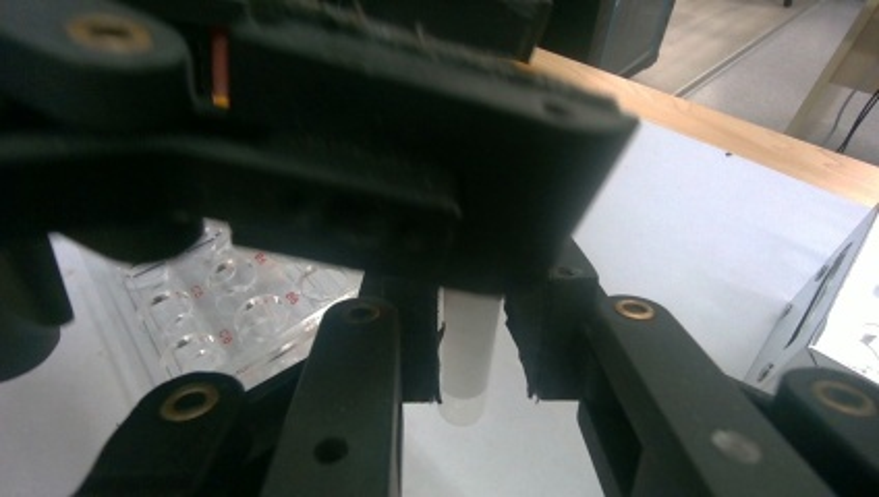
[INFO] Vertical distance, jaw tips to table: 10.8 centimeters
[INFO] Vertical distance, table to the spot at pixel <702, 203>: 0.0 centimeters
